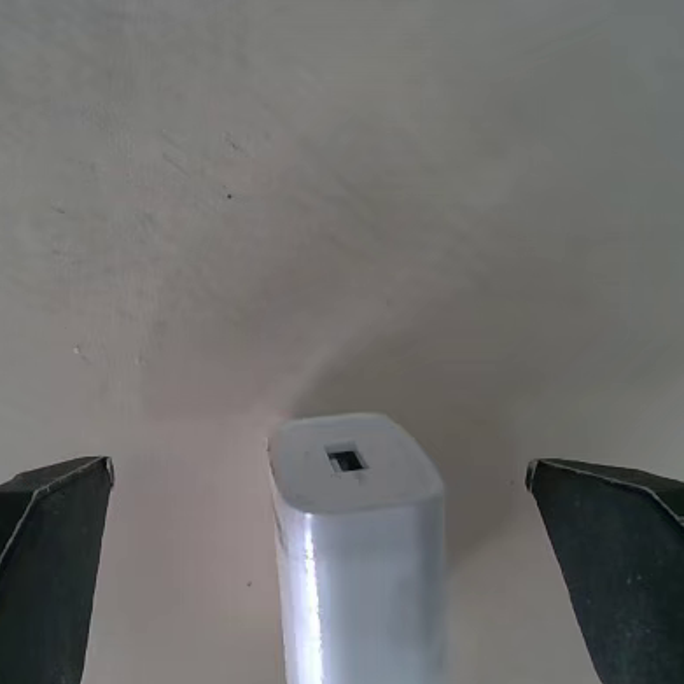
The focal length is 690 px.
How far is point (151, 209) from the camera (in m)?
0.12
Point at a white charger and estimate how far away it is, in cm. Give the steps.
Position in the image: (357, 487)
Endpoints: (282, 602), (442, 589)
Size in pixels = √((442 − 282)² + (602 − 589)²) = 161 px
Actual size ≈ 2.4 cm
Distance from the camera = focal length × actual size / size in pixels = 690 × 2.4 / 161 = 10.3 cm
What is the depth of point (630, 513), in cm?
8.0
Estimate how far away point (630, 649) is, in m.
0.08
